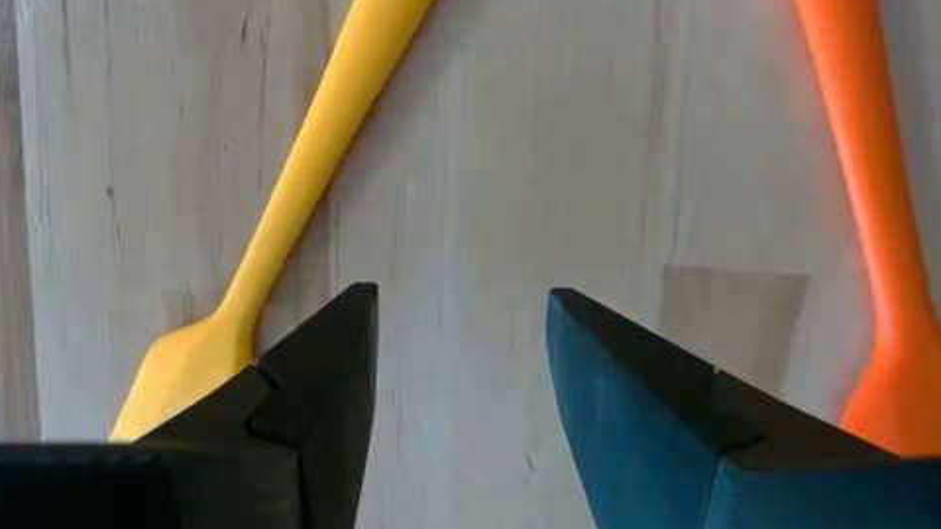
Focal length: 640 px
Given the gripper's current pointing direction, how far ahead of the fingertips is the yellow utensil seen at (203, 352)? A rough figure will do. 6 centimetres
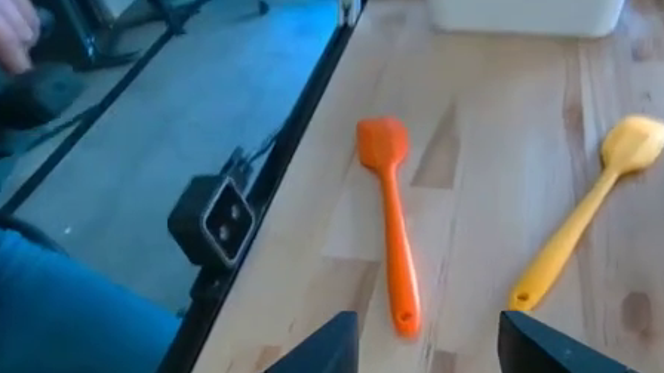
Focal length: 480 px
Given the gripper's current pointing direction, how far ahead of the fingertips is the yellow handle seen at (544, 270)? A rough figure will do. 17 centimetres
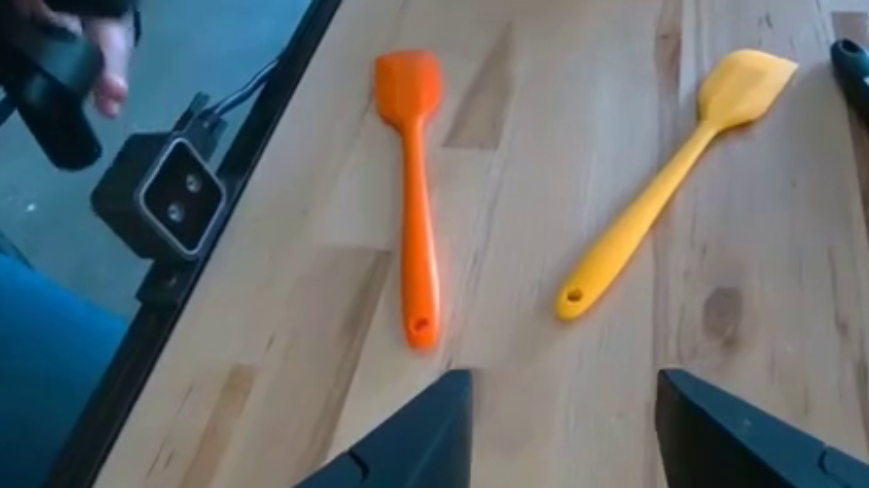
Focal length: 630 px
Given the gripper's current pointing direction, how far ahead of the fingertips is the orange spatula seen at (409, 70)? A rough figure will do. 29 centimetres
